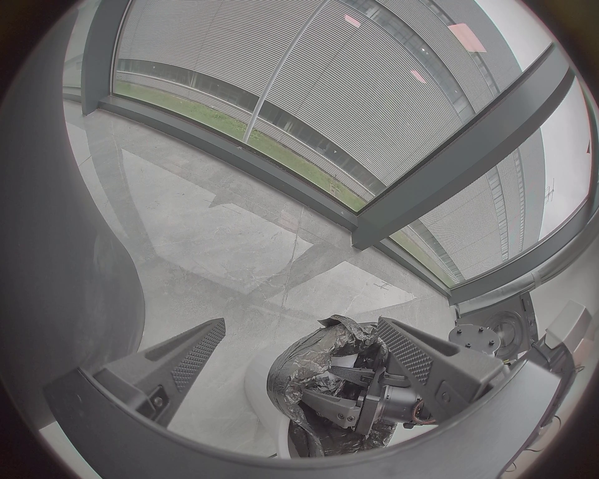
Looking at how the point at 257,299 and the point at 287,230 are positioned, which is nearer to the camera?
the point at 257,299

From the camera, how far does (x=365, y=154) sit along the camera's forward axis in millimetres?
574

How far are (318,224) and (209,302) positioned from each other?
46.3cm

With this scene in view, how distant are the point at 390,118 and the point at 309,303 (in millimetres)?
684

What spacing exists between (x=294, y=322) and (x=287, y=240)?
0.248m

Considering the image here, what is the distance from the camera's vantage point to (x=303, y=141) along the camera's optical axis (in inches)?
23.52

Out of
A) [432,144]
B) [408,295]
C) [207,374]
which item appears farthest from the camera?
[408,295]

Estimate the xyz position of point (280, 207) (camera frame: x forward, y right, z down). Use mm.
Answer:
(568, -66, -116)

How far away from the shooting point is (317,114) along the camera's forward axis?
51.5cm

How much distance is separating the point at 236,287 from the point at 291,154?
537 mm

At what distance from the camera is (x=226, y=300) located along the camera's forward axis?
13.47 inches

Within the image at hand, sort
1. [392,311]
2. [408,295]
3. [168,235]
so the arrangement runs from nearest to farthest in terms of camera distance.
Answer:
[168,235]
[392,311]
[408,295]

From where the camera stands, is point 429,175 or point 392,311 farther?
point 392,311

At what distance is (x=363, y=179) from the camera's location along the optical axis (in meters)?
0.668

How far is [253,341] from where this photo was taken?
0.330 m

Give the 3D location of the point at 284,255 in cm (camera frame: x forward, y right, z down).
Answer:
(48.6, -4.4, 4.6)

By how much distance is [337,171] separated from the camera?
2.194 feet

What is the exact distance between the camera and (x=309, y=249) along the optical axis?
54.8cm

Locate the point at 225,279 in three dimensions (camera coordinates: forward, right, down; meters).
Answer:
(0.362, -0.177, 0.094)

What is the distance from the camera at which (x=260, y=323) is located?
359 millimetres

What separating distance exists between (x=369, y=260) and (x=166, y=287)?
74.9cm

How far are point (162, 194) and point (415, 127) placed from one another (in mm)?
839

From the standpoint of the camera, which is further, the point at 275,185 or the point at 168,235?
the point at 275,185
